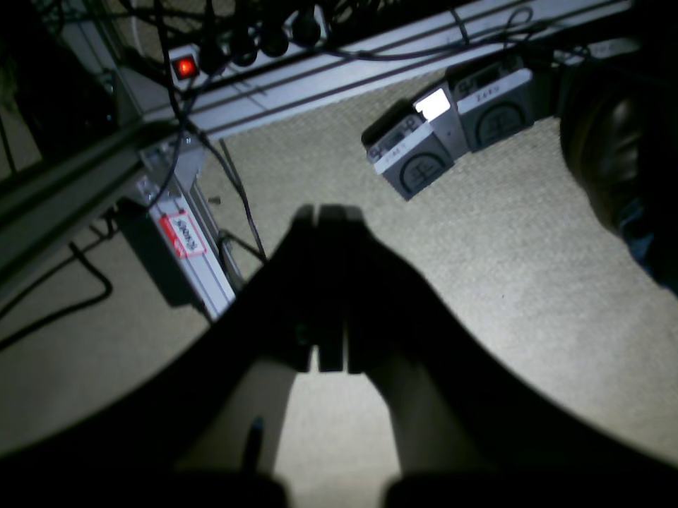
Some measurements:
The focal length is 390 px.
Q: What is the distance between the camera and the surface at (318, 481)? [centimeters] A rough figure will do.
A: Approx. 112 centimeters.
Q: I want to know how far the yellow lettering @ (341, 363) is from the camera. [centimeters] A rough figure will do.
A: The camera can't see the yellow lettering from here.
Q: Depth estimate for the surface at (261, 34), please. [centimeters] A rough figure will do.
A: Approx. 49 centimeters.
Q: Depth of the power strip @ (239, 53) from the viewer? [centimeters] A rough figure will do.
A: Approx. 50 centimeters.
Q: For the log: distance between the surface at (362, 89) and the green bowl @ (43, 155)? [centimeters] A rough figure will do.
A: I don't see the green bowl anywhere in the frame.
